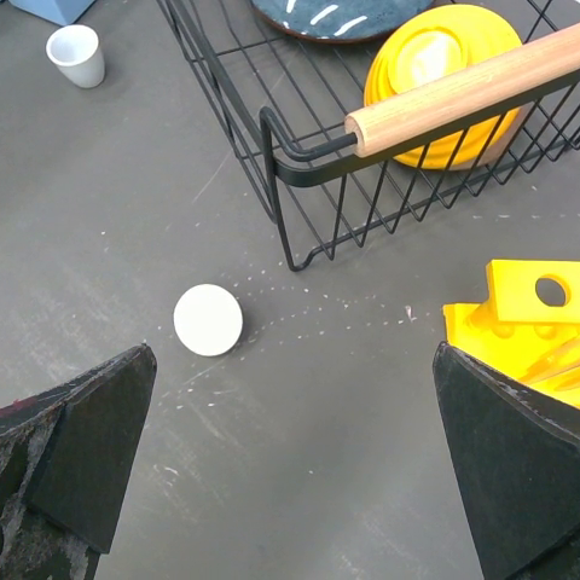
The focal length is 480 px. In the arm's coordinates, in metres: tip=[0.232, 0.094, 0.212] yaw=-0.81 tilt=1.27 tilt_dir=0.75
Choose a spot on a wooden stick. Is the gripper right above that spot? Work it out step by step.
Wooden stick: pixel (463, 93)
Going straight down, the gripper lands at: (290, 433)
Offset right in the image ≈ 0.069 m
Offset up in the image ≈ 0.112 m
Image right, in the arm's axes = (cos(yaw), sin(yaw)) = (cos(-0.81), sin(-0.81)) = (0.689, -0.724)
Image up, in the arm's axes = (-sin(yaw), cos(yaw)) = (0.724, 0.689)
Move = offset right · image right + offset up · image up = 0.069 · (0.689, -0.724) + 0.112 · (0.724, 0.689) = (0.129, 0.027) m
Target = tip + move = (0.232, 0.094) + (0.129, 0.027) = (0.361, 0.121) m
Distance to move = √(0.129² + 0.027²) = 0.132 m
Lined up (within 0.02 m)? 0.132 ≥ 0.02, so no
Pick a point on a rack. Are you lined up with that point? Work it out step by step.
Rack: pixel (314, 151)
Going straight down, the gripper lands at: (290, 433)
Offset right in the image ≈ 0.008 m
Offset up in the image ≈ 0.087 m
Image right, in the arm's axes = (cos(yaw), sin(yaw)) = (cos(-0.81), sin(-0.81)) = (0.689, -0.724)
Image up, in the arm's axes = (-sin(yaw), cos(yaw)) = (0.724, 0.689)
Move = offset right · image right + offset up · image up = 0.008 · (0.689, -0.724) + 0.087 · (0.724, 0.689) = (0.068, 0.054) m
Target = tip + move = (0.232, 0.094) + (0.068, 0.054) = (0.300, 0.148) m
Distance to move = √(0.068² + 0.054²) = 0.087 m
Lined up (within 0.02 m)? 0.087 ≥ 0.02, so no
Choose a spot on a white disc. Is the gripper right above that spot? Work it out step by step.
White disc: pixel (207, 313)
Going straight down, the gripper lands at: (290, 433)
Offset right in the image ≈ -0.061 m
Offset up in the image ≈ 0.083 m
Image right, in the arm's axes = (cos(yaw), sin(yaw)) = (cos(-0.81), sin(-0.81)) = (0.689, -0.724)
Image up, in the arm's axes = (-sin(yaw), cos(yaw)) = (0.724, 0.689)
Move = offset right · image right + offset up · image up = -0.061 · (0.689, -0.724) + 0.083 · (0.724, 0.689) = (0.018, 0.101) m
Target = tip + move = (0.232, 0.094) + (0.018, 0.101) = (0.250, 0.195) m
Distance to move = √(0.018² + 0.101²) = 0.103 m
Lined up (within 0.02 m)? 0.103 ≥ 0.02, so no
